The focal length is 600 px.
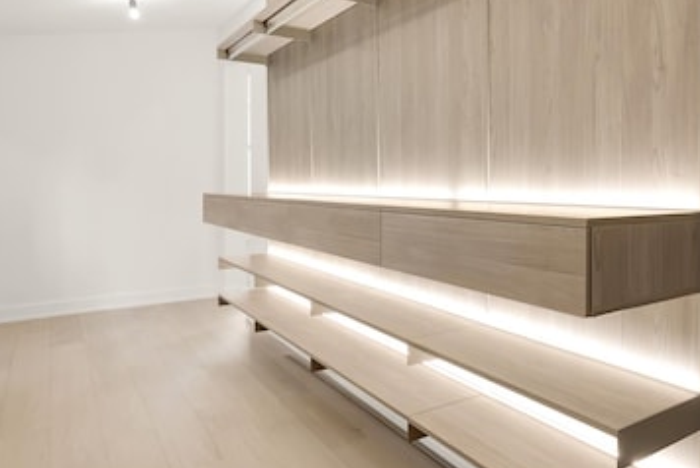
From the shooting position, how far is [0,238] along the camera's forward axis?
540cm

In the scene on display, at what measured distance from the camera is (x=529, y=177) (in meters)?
1.94

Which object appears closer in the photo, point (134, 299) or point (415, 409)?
point (415, 409)

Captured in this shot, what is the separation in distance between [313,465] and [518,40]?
1.77 m

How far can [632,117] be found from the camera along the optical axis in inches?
61.2

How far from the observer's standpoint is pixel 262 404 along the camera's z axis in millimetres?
3121

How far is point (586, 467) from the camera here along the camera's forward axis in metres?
1.66

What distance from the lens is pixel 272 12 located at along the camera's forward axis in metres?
3.02

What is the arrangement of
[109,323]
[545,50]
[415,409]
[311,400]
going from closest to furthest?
[545,50]
[415,409]
[311,400]
[109,323]

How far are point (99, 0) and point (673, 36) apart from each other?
4.16 meters

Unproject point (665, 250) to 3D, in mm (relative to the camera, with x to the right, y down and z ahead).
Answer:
(746, 41, 1338)

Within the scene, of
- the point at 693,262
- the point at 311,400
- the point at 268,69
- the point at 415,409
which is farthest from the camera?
the point at 268,69

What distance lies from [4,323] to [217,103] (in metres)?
2.51

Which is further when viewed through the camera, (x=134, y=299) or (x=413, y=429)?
(x=134, y=299)

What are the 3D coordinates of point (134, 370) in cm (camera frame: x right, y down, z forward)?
(-123, 79, 382)

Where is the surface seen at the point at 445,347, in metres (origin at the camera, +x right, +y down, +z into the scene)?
(0.32, 0.37, 2.01)

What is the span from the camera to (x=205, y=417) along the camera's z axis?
9.82 feet

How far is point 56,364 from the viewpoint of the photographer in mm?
4061

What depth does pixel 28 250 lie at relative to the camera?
549 cm

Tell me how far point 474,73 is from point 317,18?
1.31m

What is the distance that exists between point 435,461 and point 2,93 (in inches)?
188

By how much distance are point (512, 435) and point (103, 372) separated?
275 cm

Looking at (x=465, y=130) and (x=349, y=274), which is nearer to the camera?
(x=465, y=130)
